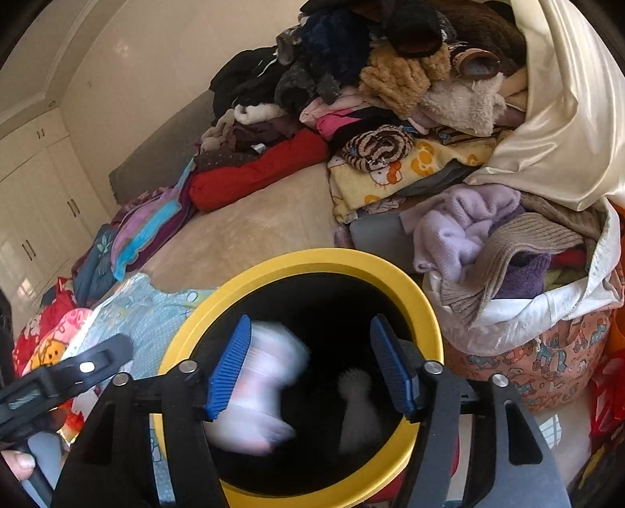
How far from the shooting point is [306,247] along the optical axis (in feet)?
1.95

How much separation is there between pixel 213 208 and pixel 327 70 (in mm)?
591

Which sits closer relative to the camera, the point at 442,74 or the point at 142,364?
the point at 142,364

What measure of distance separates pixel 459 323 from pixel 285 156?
679 mm

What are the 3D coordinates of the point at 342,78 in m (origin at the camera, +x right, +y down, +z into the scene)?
(0.086, -0.497, 0.556)

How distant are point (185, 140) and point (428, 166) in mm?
1508

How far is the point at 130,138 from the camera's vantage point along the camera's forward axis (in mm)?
1622

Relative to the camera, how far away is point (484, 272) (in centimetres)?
30.0

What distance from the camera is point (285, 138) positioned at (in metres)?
0.82

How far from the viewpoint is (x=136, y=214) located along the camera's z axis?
0.75 m

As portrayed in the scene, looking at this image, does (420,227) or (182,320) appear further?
(420,227)

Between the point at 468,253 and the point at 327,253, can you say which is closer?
the point at 327,253

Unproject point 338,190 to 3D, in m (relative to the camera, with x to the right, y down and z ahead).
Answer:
(0.082, -0.200, 0.755)

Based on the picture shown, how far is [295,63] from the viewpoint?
657 mm

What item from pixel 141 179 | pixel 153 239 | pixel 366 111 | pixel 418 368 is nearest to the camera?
pixel 418 368

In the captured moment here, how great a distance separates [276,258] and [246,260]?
0.17 m

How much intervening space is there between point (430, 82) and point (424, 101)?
64 millimetres

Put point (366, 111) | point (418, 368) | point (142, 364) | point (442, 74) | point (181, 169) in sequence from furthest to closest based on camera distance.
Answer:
point (181, 169), point (366, 111), point (442, 74), point (142, 364), point (418, 368)

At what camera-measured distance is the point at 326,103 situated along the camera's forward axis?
2.166 feet

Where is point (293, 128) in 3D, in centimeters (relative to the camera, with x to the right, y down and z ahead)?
(-6.7, -45.1, 79.8)

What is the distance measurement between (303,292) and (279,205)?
1.190 ft

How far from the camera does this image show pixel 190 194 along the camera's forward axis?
788mm

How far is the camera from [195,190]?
30.37 inches
